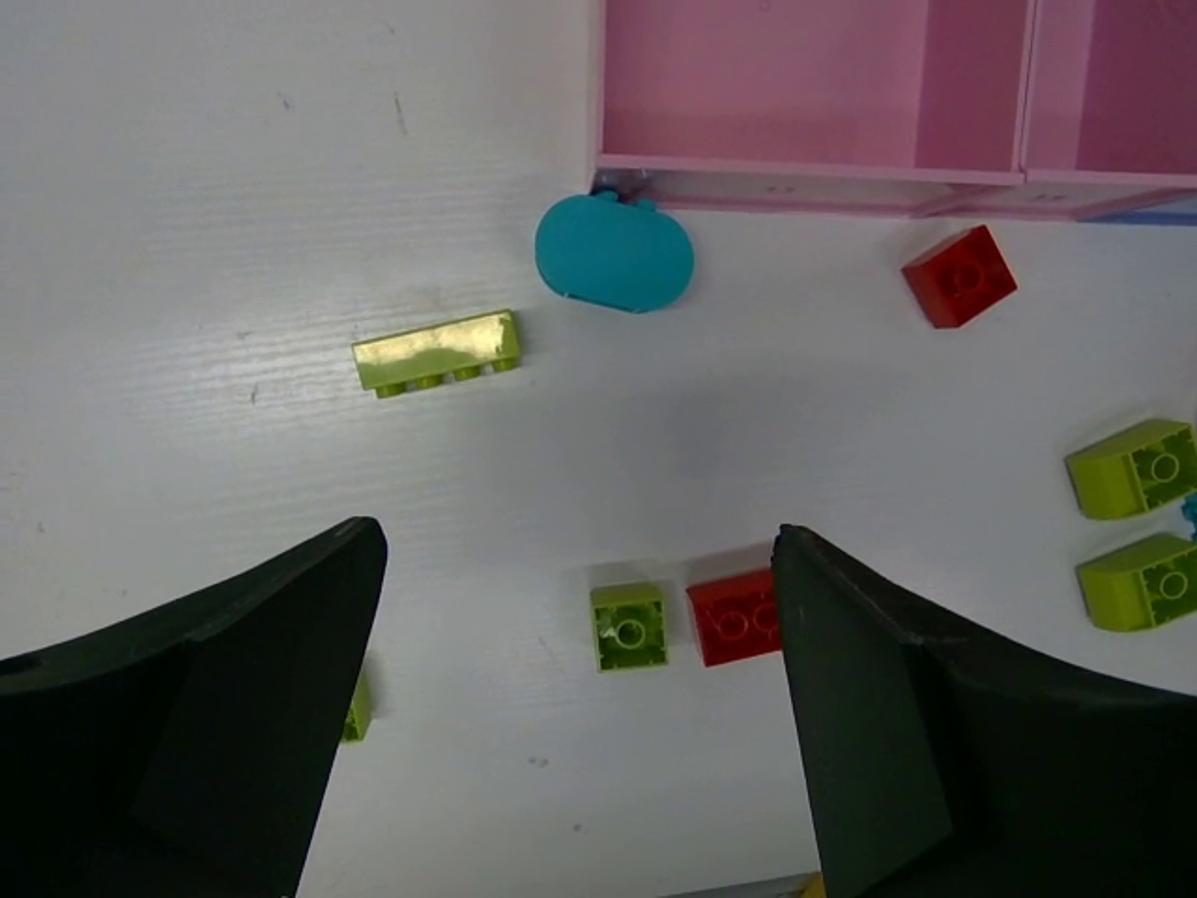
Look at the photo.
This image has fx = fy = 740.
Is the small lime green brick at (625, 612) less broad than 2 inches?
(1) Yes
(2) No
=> 1
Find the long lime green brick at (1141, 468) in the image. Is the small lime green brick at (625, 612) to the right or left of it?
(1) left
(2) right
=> 1
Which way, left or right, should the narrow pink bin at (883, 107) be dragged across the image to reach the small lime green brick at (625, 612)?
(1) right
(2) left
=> 2
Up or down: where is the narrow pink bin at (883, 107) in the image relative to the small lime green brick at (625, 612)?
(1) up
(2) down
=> 1
